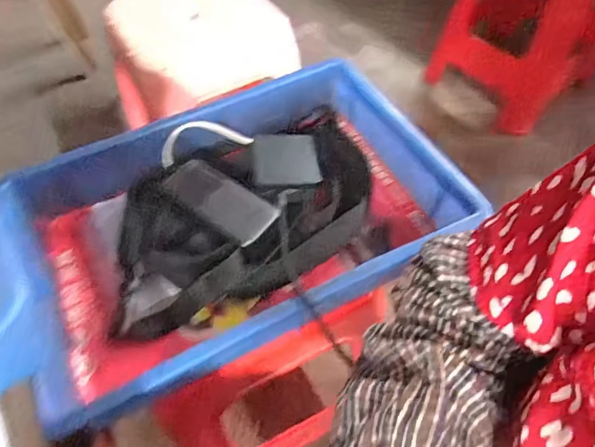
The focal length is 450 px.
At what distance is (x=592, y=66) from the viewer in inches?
49.04

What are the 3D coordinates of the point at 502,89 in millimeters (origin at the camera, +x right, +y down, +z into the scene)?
(612, -399, 1345)

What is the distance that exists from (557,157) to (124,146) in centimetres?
117.4

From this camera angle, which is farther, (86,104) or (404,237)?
(86,104)

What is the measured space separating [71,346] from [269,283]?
8.00 inches

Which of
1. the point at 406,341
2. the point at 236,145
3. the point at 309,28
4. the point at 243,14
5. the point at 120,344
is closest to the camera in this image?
the point at 406,341

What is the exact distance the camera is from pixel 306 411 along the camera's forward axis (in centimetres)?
82.0

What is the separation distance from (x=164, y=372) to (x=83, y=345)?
0.131 metres

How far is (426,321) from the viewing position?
289 millimetres

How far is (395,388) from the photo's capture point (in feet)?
0.852

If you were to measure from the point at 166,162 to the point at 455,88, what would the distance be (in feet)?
3.579

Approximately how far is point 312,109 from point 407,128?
14.6 cm

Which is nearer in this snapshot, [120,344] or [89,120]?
[120,344]

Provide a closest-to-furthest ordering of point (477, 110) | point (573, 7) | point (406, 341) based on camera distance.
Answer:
point (406, 341) < point (573, 7) < point (477, 110)

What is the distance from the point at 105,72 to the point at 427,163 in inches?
50.51

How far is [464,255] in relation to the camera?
30.3 cm

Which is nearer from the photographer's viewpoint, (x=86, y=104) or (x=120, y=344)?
(x=120, y=344)

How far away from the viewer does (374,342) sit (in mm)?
298

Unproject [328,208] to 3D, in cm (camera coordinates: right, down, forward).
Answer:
(3.5, -1.6, 50.0)

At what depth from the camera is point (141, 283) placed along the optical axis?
456mm

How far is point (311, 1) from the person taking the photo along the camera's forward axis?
173.4cm

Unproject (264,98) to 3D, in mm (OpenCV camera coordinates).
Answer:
(-41, -157, 561)

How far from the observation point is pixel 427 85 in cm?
148.1
